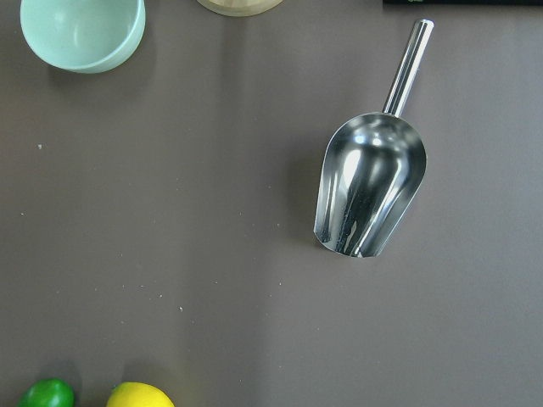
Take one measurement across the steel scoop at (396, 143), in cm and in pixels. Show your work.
Physical size ≈ 8.2 cm
Endpoints: (351, 119), (426, 159)
Size in the image = √((426 - 351)² + (159 - 119)²) = 85 px
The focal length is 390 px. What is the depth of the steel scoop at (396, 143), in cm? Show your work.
Depth = focal length · physical size / size in the image = 390 · 8.2 / 85 = 37.6 cm
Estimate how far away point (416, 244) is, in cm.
41.6
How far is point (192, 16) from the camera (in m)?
0.458
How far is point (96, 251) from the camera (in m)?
0.451
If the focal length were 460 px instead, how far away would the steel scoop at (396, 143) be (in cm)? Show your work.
Depth = focal length · physical size / size in the image = 460 · 8.2 / 85 = 44.4 cm
